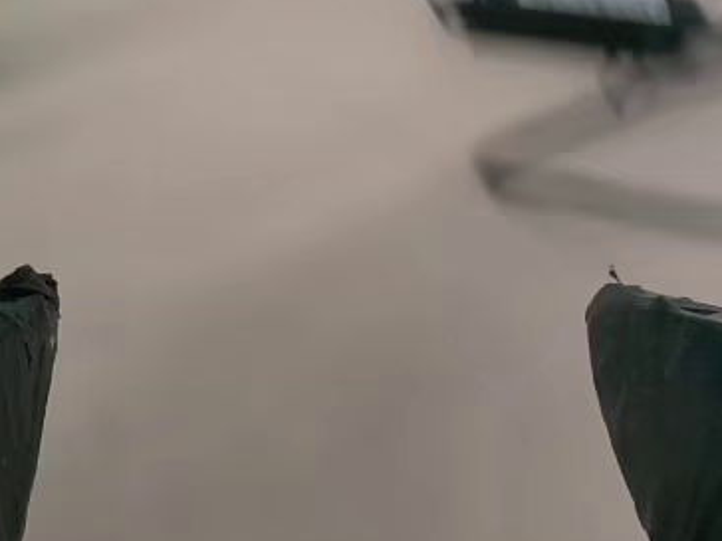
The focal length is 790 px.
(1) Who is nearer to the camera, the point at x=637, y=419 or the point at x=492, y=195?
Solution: The point at x=637, y=419.
